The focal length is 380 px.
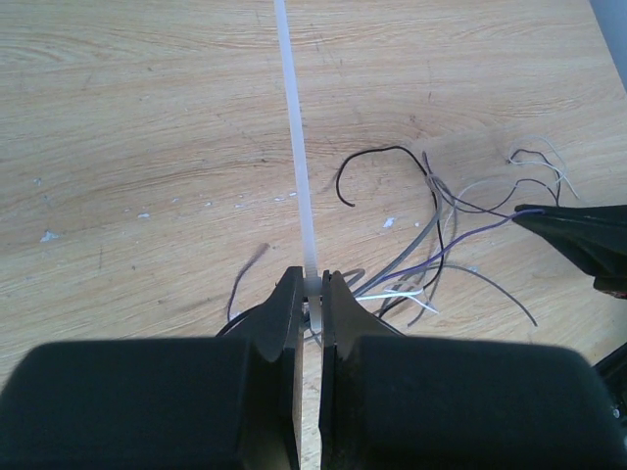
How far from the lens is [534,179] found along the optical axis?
0.496m

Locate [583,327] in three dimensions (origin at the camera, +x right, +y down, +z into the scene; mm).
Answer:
(340, 115, 479)

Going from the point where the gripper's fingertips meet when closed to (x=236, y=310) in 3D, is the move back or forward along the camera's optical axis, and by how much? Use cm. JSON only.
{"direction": "forward", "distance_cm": 17.3}

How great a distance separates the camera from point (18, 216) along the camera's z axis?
0.276m

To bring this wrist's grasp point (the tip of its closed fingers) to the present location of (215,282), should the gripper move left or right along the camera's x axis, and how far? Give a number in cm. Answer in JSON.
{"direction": "left", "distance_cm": 7.6}

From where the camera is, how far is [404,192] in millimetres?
413

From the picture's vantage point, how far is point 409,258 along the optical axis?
1.308 ft

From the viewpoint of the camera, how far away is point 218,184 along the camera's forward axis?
0.338 m

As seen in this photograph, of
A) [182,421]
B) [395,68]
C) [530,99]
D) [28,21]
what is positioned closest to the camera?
[182,421]

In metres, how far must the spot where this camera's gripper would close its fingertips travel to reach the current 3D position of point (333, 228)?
0.225

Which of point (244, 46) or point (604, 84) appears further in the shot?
point (604, 84)

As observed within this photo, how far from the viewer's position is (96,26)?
0.322 m

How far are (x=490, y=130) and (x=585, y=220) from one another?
0.248m

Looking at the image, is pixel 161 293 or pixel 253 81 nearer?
pixel 161 293

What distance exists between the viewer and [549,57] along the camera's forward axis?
0.558 meters

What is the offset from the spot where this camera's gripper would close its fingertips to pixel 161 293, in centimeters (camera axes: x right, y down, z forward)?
(-11.5, 2.7, 15.3)

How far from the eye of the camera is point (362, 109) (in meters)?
0.413

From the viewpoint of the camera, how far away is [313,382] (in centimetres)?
33.6

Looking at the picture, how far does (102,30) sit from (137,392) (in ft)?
1.262

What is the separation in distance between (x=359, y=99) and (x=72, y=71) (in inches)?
10.52

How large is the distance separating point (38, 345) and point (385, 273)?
36.5cm

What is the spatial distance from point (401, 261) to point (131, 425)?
37.9 centimetres

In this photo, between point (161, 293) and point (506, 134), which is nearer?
point (161, 293)

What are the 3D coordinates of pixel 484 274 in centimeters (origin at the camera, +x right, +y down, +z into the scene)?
(19.3, 4.4, 43.3)

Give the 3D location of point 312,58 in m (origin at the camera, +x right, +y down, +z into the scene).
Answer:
(-0.002, -0.186, 0.400)

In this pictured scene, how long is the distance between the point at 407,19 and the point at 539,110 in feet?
0.746

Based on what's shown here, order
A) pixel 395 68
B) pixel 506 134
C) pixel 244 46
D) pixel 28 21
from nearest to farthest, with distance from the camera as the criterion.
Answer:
1. pixel 28 21
2. pixel 244 46
3. pixel 395 68
4. pixel 506 134
